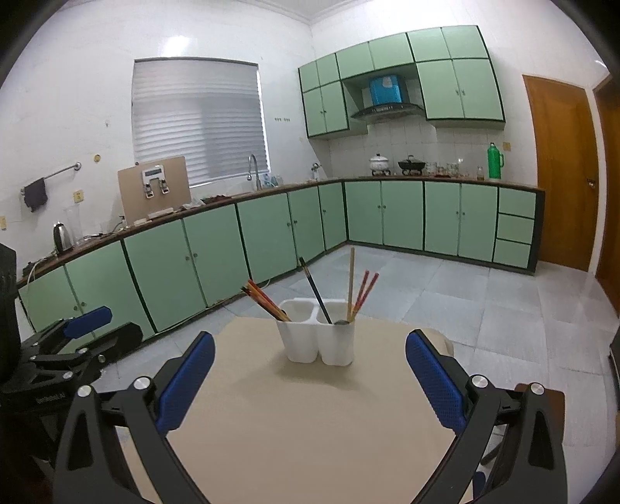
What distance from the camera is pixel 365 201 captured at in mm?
2452

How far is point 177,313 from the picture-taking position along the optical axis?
1455 millimetres

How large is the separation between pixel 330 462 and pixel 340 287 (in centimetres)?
158.5

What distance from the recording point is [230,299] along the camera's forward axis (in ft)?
5.886

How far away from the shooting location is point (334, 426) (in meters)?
0.319

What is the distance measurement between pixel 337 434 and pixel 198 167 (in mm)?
2215

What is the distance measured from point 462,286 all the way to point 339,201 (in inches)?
62.35

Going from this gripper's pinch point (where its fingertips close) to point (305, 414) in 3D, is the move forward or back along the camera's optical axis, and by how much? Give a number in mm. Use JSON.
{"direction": "forward", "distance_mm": 218}

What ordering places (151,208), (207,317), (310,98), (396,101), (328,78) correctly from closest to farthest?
(151,208) → (207,317) → (396,101) → (328,78) → (310,98)

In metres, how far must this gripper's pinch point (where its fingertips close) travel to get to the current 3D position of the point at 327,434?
0.293

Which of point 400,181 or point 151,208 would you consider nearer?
point 151,208

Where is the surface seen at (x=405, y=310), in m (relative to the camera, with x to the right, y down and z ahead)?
(0.613, 0.296, 1.424)

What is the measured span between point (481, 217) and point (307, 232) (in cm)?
163.2

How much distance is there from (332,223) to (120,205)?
2082mm

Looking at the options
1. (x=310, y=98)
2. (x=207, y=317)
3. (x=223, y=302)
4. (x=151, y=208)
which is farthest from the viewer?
(x=310, y=98)

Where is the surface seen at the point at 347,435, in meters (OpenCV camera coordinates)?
(0.057, 0.268, 0.298)

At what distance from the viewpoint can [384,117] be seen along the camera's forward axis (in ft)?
7.277

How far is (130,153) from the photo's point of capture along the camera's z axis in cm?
135.4

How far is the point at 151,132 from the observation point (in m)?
1.447

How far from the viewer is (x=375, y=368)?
42.8 centimetres

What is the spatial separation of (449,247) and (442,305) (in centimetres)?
85.6

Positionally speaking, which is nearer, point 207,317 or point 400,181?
point 207,317

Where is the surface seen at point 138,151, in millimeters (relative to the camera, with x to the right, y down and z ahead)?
(-1420, -935, 1415)

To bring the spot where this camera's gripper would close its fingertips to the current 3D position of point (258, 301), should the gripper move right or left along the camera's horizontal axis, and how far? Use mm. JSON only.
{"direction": "left", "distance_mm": 88}

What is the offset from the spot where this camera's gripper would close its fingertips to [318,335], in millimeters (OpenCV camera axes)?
(13, 95, 295)

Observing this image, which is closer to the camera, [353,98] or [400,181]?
[400,181]

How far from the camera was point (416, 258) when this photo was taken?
7.125 feet
